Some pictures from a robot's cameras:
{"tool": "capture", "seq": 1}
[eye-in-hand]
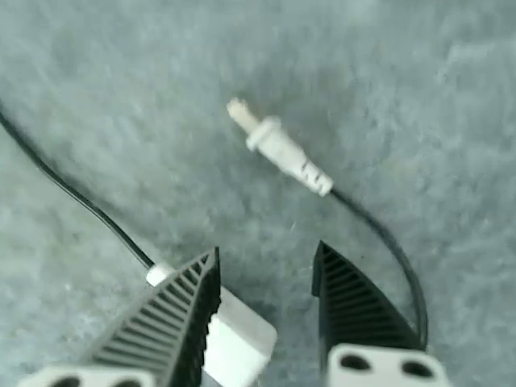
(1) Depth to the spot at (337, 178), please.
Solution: 15.8 cm
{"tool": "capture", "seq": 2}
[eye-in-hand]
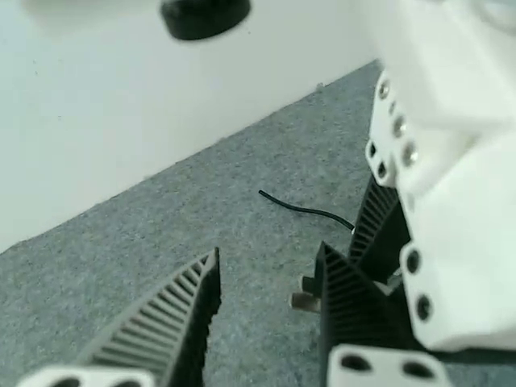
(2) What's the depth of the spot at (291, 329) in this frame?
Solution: 31.2 cm
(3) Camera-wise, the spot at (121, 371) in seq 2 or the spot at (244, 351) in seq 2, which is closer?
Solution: The spot at (121, 371) in seq 2
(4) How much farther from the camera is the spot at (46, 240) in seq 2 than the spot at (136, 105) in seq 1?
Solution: 28.9 cm
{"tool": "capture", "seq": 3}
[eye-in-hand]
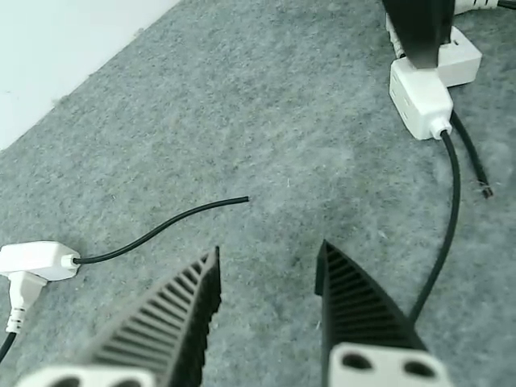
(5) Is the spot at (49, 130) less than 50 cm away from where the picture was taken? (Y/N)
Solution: Y
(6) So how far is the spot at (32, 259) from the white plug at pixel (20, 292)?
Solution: 2.2 cm
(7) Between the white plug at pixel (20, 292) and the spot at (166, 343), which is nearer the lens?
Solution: The spot at (166, 343)
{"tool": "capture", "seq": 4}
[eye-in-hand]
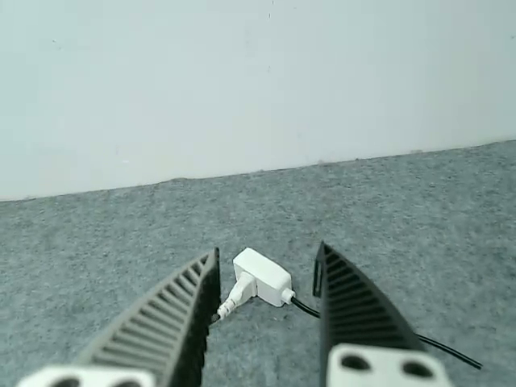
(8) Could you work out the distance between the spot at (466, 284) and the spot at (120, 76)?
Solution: 38.6 cm
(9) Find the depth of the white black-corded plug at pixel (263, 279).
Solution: 28.6 cm
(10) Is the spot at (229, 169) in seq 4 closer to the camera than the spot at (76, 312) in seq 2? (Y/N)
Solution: N
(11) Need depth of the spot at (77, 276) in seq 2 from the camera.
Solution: 40.8 cm
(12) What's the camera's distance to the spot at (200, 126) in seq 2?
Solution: 52.4 cm
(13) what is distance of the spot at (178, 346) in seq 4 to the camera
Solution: 8.1 cm
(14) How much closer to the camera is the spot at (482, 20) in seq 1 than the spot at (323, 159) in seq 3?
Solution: 8.4 cm
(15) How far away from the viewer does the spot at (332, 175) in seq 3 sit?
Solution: 23.4 cm
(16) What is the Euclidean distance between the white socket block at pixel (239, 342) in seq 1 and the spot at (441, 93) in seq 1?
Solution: 13.2 cm
